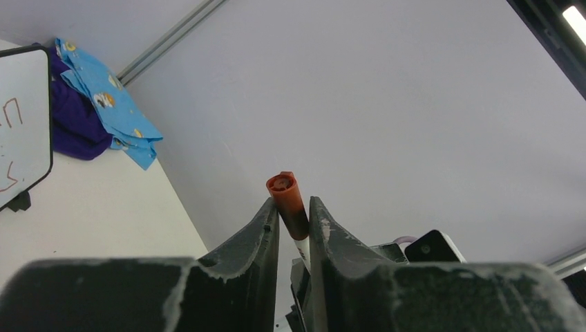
What depth would a depth sensor at the camera report for the whiteboard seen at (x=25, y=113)?
About 38.8 cm.
The whiteboard is on the left or the right of the end effector?
Left.
Tell the distance of the fingers tips to the marker.
About 2.6 cm.
